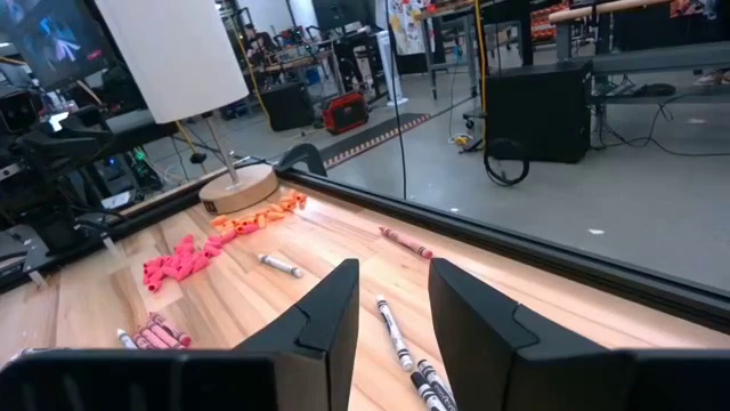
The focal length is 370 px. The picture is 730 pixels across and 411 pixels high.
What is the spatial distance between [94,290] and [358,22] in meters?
4.613

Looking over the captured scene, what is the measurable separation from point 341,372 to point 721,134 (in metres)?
3.000

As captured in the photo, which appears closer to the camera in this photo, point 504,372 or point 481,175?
point 504,372

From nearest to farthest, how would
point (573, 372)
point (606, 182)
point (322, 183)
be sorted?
point (573, 372) < point (322, 183) < point (606, 182)

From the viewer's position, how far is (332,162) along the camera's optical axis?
3.460 meters

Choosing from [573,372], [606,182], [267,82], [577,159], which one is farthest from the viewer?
[267,82]

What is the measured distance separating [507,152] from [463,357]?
99.00 inches

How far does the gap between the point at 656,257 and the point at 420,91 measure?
13.131 ft

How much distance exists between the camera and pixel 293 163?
2.370ft

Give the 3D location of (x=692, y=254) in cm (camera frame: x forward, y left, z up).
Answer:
(140.7, -127.3, -17.4)

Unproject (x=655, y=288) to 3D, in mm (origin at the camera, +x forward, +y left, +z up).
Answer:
(265, -213, -58)

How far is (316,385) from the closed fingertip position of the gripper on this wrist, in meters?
0.064

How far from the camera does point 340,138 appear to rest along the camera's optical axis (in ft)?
13.561

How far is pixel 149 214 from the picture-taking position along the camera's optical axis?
0.690 meters

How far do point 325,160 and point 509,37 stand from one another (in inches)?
78.47

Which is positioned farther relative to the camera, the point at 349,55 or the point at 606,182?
the point at 349,55

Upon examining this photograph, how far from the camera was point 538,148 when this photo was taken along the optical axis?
93.71 inches

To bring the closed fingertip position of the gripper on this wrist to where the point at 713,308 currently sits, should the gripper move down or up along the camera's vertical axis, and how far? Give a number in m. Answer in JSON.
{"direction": "down", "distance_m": 0.048}

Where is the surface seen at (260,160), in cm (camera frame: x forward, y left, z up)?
(80.0, 21.7, 10.4)

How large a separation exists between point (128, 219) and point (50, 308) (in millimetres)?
226

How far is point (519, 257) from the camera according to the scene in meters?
0.348

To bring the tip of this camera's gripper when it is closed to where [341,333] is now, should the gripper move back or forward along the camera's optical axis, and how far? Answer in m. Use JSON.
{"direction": "back", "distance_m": 0.041}

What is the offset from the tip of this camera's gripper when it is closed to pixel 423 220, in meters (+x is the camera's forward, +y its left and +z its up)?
(0.329, -0.063, 0.004)

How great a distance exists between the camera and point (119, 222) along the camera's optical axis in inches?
27.08

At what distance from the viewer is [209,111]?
2.002 ft

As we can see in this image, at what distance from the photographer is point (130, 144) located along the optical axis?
1.015 m

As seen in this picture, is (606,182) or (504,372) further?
(606,182)
